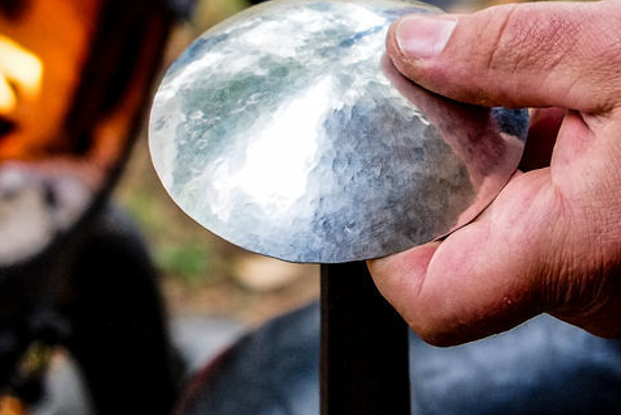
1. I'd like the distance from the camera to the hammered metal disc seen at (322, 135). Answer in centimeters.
60.4 centimeters
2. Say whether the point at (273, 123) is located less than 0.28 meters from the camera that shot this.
no
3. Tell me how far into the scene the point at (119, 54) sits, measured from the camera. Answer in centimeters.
100.8 centimeters
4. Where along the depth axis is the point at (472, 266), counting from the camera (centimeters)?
63.3 centimeters
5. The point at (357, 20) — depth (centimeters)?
64.7 centimeters
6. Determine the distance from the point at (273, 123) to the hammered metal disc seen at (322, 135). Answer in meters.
0.014 meters
